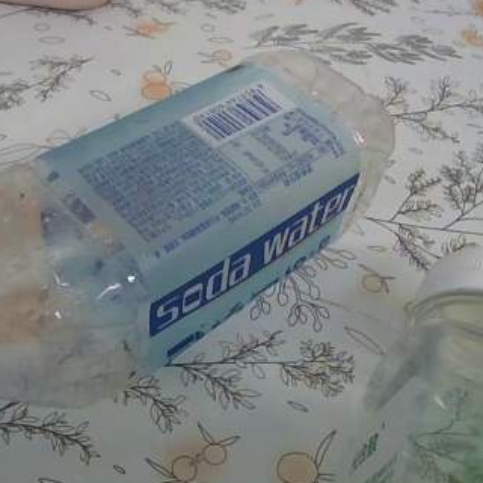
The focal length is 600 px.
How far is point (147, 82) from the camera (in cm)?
26.1
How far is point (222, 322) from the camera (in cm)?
17.5
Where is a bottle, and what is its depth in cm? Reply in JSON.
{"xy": [101, 254], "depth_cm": 13.6}
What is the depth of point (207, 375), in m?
0.175
